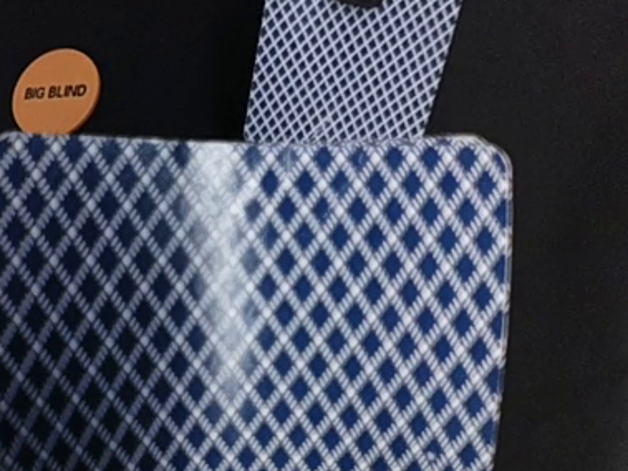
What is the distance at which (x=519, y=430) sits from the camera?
20.3cm

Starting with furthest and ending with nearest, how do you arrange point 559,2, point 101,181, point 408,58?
point 559,2
point 408,58
point 101,181

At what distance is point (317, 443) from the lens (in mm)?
59

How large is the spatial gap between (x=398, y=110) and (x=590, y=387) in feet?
0.42

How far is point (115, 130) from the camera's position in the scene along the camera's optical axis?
0.805 ft

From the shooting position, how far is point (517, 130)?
22.7 centimetres

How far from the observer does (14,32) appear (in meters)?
0.26

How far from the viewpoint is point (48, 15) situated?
10.22 inches

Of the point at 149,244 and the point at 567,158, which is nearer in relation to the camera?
the point at 149,244

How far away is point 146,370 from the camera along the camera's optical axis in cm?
5.7

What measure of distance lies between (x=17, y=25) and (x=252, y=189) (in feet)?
0.90

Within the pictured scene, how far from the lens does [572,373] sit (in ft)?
0.66

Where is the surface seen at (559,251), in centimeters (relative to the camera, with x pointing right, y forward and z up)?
(9.9, 21.4, -0.6)

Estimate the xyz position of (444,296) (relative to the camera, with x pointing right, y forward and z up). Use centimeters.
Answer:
(1.5, 6.1, -0.7)

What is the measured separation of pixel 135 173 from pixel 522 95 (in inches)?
8.33

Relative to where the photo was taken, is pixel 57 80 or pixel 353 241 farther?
pixel 57 80

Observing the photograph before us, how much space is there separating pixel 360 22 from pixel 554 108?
0.10 metres

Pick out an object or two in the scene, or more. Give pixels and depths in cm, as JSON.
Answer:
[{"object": "deck", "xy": [249, 393], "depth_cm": 5.8}, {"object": "single card", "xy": [348, 62], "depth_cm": 17.6}, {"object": "orange disc", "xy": [55, 88], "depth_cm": 24.8}]
